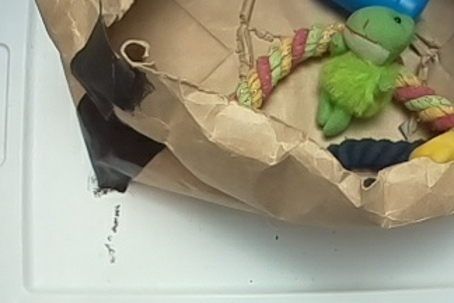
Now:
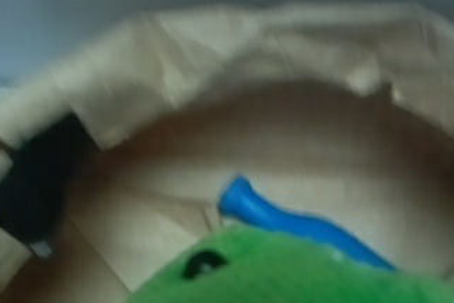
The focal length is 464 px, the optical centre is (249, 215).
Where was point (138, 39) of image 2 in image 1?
out of view
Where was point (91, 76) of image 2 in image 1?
out of view
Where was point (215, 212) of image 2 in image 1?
out of view
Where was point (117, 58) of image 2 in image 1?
out of view
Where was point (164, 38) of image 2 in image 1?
out of view
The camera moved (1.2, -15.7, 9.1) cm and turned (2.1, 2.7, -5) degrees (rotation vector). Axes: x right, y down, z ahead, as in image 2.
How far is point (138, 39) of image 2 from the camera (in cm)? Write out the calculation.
Match in image 1: out of view, so can't triangulate
Depth: about 14.2 cm
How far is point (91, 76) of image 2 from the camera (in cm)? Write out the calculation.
Match in image 1: out of view, so can't triangulate
Depth: about 13.6 cm
